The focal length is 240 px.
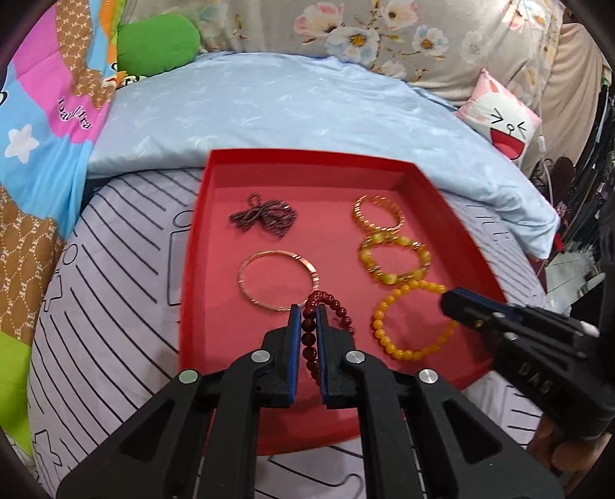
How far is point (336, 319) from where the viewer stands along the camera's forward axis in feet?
0.547

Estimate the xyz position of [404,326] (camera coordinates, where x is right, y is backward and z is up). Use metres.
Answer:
(0.079, -0.174, -0.062)

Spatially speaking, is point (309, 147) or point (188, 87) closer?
point (309, 147)

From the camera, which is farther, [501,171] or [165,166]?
[501,171]

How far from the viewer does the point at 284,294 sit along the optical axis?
177 millimetres

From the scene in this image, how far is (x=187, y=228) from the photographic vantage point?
201mm

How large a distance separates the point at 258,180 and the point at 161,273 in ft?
0.451

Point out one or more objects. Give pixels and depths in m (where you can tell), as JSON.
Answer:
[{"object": "red tray", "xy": [477, 245], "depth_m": 0.180}, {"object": "dark chain", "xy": [265, 218]}, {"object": "thin gold bangle", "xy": [278, 282]}, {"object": "dark red bracelet", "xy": [328, 300]}]

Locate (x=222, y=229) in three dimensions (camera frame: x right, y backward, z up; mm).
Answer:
(-77, -204, 18)

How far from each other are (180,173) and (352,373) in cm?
27.5

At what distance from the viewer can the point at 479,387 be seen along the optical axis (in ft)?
0.469

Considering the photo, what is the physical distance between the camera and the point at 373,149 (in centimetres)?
29.5

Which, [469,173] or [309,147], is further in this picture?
[469,173]

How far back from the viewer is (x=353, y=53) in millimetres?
719

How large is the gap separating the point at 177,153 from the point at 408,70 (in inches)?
41.68

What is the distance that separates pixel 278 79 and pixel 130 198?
465 mm

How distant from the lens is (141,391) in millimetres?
109

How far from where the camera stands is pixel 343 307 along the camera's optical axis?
0.165 meters
